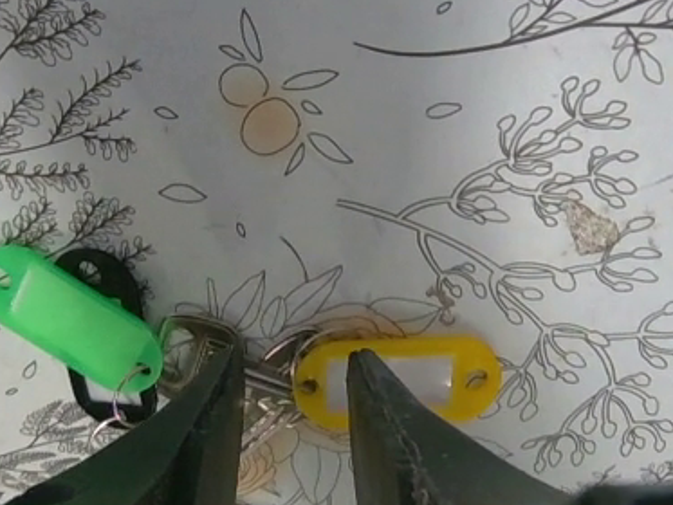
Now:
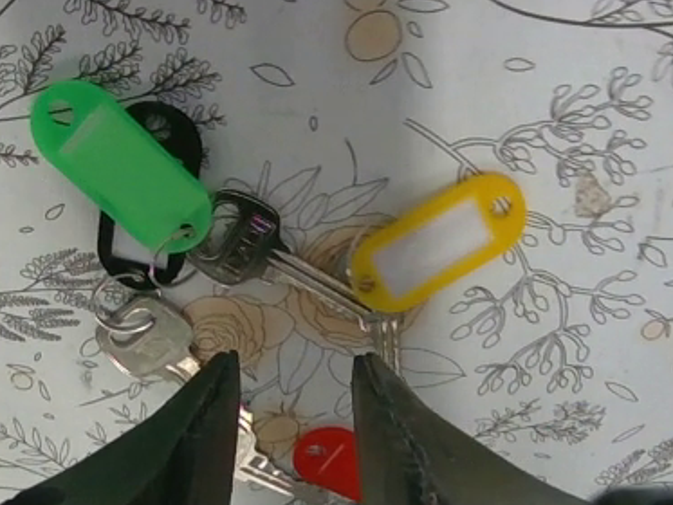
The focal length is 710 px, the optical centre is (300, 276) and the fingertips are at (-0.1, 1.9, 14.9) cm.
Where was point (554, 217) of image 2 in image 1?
[553, 262]
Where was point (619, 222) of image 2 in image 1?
[639, 249]
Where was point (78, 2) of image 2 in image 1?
out of view
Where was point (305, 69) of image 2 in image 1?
[212, 179]
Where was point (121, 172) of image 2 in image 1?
[68, 322]
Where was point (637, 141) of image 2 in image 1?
[625, 153]
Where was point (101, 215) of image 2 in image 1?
[67, 366]
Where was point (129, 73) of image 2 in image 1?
[48, 228]
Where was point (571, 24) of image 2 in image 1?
[488, 49]
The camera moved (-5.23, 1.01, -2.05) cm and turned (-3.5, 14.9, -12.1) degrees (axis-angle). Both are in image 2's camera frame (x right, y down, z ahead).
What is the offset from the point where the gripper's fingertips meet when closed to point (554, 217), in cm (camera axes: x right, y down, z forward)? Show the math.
In image 1: (553, 262)
Lens distortion: small
With the camera's turn undone = (553, 262) rotated by (3.5, -14.9, 12.1) degrees = (362, 252)
Parallax in x = 362 - 554 = -192 px
Pixels from centre = 362 - 300 = 62 px
Depth = (focal length × move right - pixels from centre × move ahead) / parallax = (710 × (-5.23) - 62 × (-2.05)) / (-192) = (-3713.3 - (-127.1)) / (-192) = -3586.2 / (-192) = 18.7 cm
Right of the camera = (x - centre x) × depth / focal length = (554 - 300) × 18.7 / 710 = 6.7 cm
Down from the camera = (y - centre y) × depth / focal length = (217 - 276) × 18.7 / 710 = -1.6 cm
Offset = (right, down, depth) - fingertips = (6.7, -1.6, 18.7) - (-0.1, 1.9, 14.9) = (6.8, -3.5, 3.8) cm
Between the fingers? no
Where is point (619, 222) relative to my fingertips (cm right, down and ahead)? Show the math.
In image 1: (639, 249)
Lens distortion: small
With the camera's turn undone = (639, 249) rotated by (3.5, -14.9, 12.1) degrees = (437, 257)
Parallax in x = 437 - 619 = -182 px
Pixels from centre = 437 - 300 = 137 px
Depth = (focal length × move right - pixels from centre × move ahead) / parallax = (710 × (-5.23) - 137 × (-2.05)) / (-182) = (-3713.3 - (-280.85)) / (-182) = -3432.45 / (-182) = 18.9 cm
Right of the camera = (x - centre x) × depth / focal length = (619 - 300) × 18.9 / 710 = 8.5 cm
Down from the camera = (y - centre y) × depth / focal length = (222 - 276) × 18.9 / 710 = -1.4 cm
Offset = (right, down, depth) - fingertips = (8.5, -1.4, 18.9) - (-0.1, 1.9, 14.9) = (8.6, -3.3, 4.0) cm
Between the fingers? no
